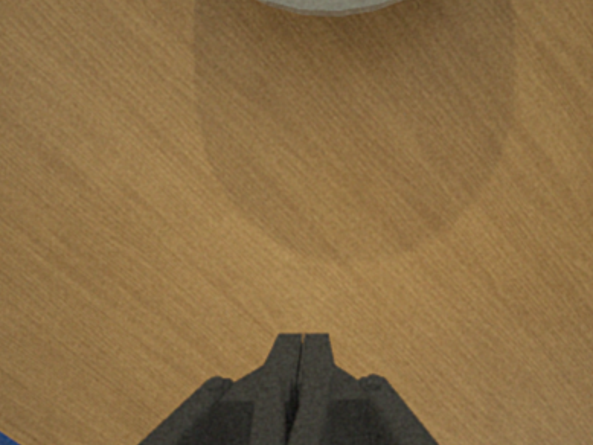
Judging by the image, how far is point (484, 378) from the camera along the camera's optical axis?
0.712 ft

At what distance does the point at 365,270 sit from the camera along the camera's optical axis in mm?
214

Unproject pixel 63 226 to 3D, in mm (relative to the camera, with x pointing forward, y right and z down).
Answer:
(247, -173, 5)

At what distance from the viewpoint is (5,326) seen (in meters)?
0.280

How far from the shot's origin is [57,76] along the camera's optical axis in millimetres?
221

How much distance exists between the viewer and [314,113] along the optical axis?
197 mm

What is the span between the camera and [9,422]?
0.309m

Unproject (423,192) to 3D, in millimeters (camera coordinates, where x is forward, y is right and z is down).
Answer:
(195, 89, -20)

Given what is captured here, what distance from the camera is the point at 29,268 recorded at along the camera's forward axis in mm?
262

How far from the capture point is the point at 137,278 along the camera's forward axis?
24.7 cm

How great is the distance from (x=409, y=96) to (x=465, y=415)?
0.854ft

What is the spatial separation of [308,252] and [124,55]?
0.570 ft

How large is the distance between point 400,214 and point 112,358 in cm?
27.4

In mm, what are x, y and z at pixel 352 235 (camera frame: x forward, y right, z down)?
(210, 43, 10)

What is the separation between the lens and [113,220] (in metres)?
0.239
